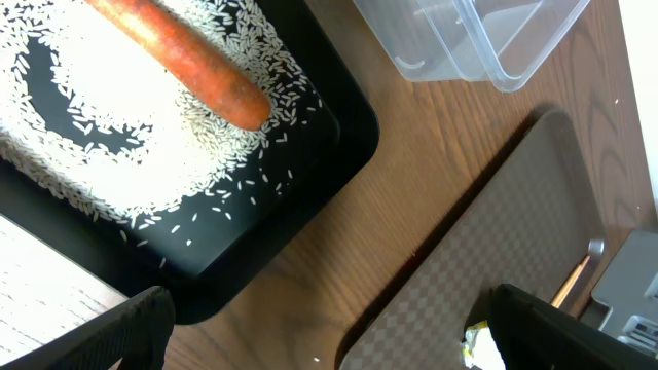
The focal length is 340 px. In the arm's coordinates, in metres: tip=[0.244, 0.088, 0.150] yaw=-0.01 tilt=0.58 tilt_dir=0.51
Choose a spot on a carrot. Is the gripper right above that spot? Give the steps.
Carrot: at (195, 62)
Where the gripper would land: (218, 197)
Offset right in the picture: about -0.014 m
Offset up in the picture: about 0.084 m
Picture right, in the arm's axes = (cos(yaw), sin(yaw)) = (cos(-0.01), sin(-0.01)) = (1.000, -0.010)
Picture up, in the arm's axes = (-sin(yaw), cos(yaw)) = (0.010, 1.000)
Move = offset right * picture right + offset up * picture up = -0.014 * (1.000, -0.010) + 0.084 * (0.010, 1.000) = (-0.013, 0.084) m
Goal = tip + move = (0.244, 0.088) + (-0.013, 0.084) = (0.231, 0.172) m
Length of the move = sqrt((-0.013)^2 + 0.084^2) = 0.085 m
Lined up (within 0.02 m)? 0.085 >= 0.02, so no
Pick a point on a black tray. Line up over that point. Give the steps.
Black tray: at (209, 270)
Where the gripper would land: (218, 197)
Offset right in the picture: about -0.009 m
Offset up in the picture: about -0.051 m
Picture right, in the arm's axes = (cos(yaw), sin(yaw)) = (cos(-0.01), sin(-0.01)) = (1.000, -0.010)
Picture up, in the arm's axes = (-sin(yaw), cos(yaw)) = (0.010, 1.000)
Move = offset right * picture right + offset up * picture up = -0.009 * (1.000, -0.010) + (-0.051) * (0.010, 1.000) = (-0.010, -0.051) m
Goal = tip + move = (0.244, 0.088) + (-0.010, -0.051) = (0.234, 0.037) m
Length of the move = sqrt((-0.010)^2 + (-0.051)^2) = 0.052 m
Lined up before moving (within 0.02 m)? 0.052 >= 0.02, so no
